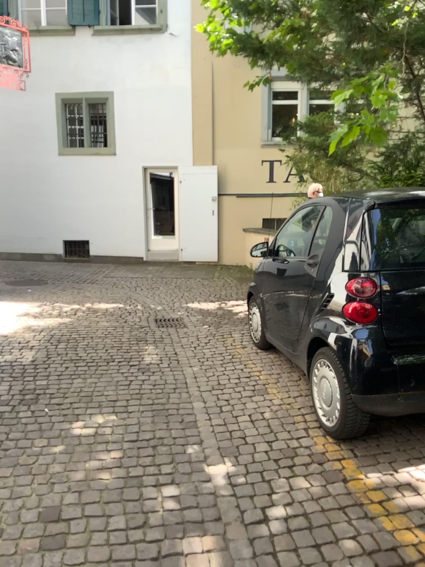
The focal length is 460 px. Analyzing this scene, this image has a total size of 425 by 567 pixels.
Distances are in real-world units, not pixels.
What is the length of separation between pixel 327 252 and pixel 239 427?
132 cm

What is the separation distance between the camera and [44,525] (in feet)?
6.93

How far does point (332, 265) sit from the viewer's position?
308 cm

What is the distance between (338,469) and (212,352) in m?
2.22

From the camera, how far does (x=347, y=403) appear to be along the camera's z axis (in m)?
2.73

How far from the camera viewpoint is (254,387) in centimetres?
378

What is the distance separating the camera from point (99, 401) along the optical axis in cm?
347

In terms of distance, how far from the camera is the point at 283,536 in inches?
81.7

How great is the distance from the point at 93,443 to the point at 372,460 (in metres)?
1.65

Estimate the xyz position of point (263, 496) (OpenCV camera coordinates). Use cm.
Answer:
(25, 109, 236)

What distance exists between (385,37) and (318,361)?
299cm

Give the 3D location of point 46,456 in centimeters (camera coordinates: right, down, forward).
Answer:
(-96, 100, 268)

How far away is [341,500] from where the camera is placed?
2301 mm

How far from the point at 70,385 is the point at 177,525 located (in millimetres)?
1889

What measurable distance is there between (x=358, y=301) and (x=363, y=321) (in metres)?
0.13

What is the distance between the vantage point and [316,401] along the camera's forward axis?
308cm

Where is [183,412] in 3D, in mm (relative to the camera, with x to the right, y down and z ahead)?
(-213, 935, 3338)

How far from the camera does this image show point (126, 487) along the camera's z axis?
242 centimetres
